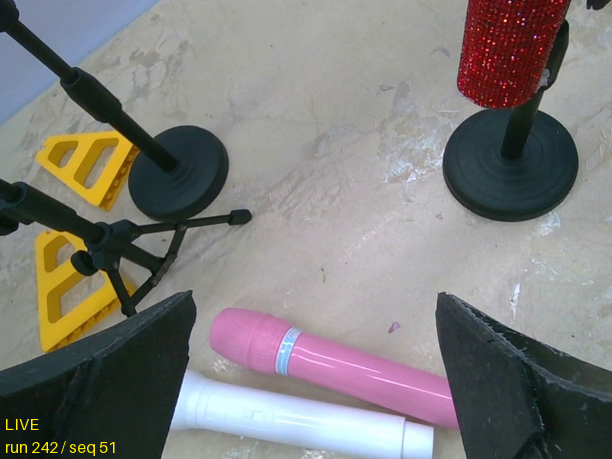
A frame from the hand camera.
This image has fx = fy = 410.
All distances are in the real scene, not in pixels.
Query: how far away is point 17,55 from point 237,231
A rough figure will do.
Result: 0.41 m.
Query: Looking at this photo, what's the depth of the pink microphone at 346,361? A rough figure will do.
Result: 0.30 m.
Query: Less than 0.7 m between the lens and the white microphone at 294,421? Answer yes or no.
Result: Yes.
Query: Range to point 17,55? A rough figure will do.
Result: 0.56 m.
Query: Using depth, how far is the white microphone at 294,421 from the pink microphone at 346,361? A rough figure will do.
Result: 0.06 m.
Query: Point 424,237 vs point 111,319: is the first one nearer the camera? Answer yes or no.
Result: Yes.
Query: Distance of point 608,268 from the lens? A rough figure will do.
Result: 0.30 m.
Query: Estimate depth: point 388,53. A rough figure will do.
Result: 0.43 m.
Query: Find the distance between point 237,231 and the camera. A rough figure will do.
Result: 0.40 m.
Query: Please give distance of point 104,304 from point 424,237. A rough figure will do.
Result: 0.30 m.
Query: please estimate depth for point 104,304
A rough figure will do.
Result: 0.40 m.
